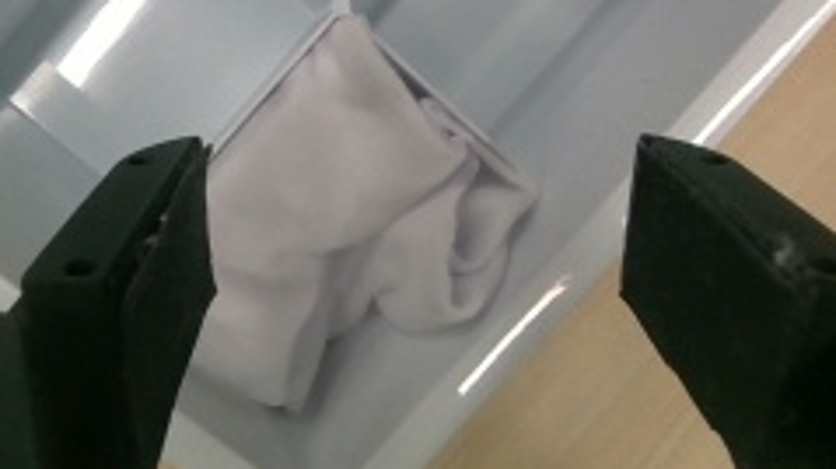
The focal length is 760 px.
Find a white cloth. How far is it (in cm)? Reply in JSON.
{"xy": [358, 232], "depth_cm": 16.3}
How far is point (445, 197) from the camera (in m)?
0.16
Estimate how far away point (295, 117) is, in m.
0.16
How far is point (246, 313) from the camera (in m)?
0.15
